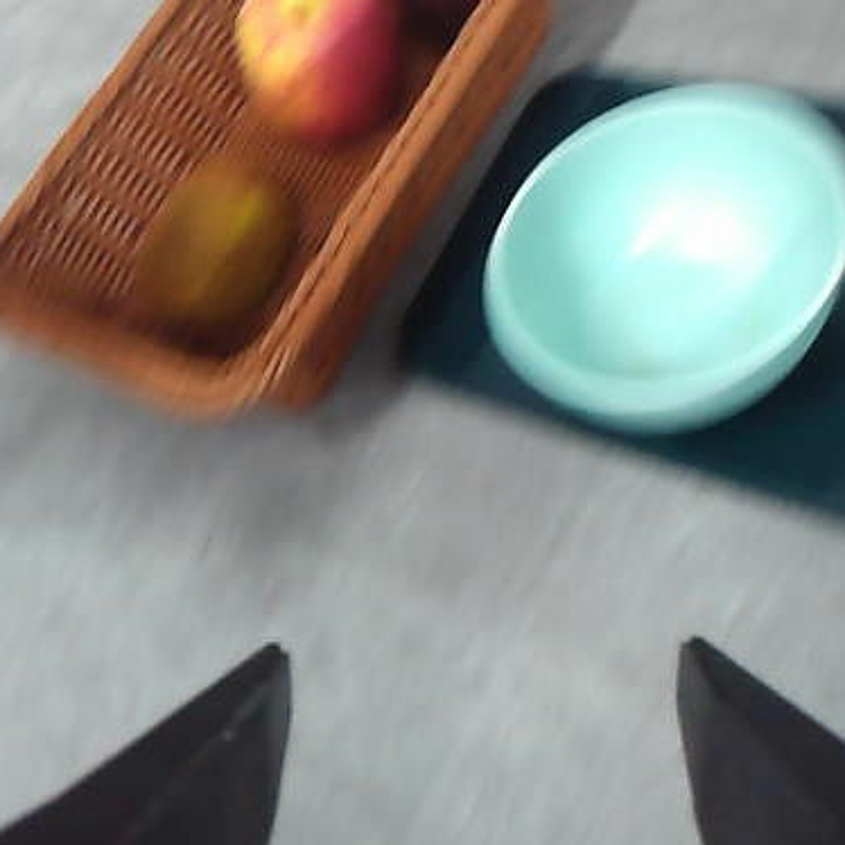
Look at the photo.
> Compared with the mint-green bowl at pixel <674, 256>, which side is the kiwifruit on in the image, left or right?
Left
> Is the wicker basket at pixel <396, 231> to the right or left of the gripper in the image?
Left
